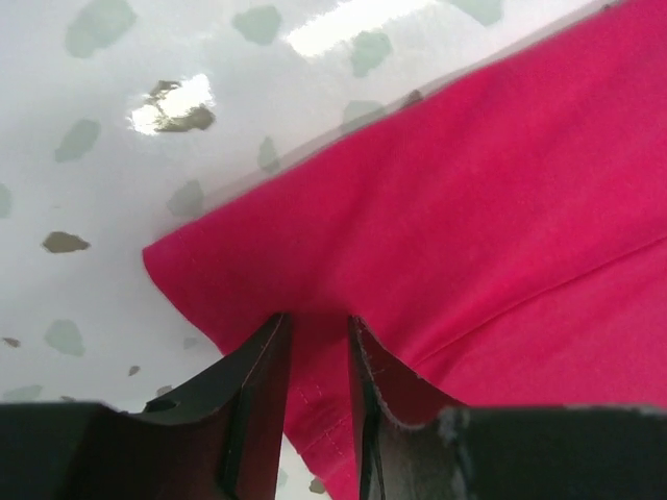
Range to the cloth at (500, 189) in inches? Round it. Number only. 6
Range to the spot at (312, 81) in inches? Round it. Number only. 5
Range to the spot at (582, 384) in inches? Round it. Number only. 8
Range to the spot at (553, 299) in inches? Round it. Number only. 7
